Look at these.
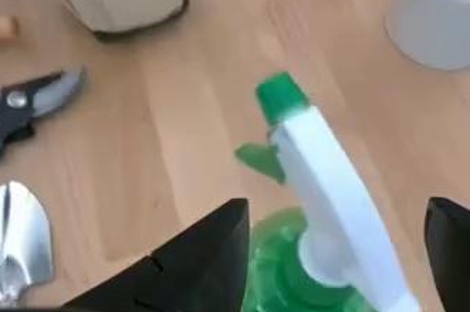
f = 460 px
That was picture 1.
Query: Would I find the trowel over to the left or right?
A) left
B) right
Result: A)
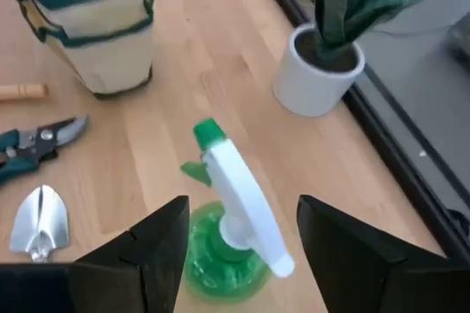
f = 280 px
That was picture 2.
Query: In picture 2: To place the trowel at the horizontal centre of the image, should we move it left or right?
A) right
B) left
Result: A)
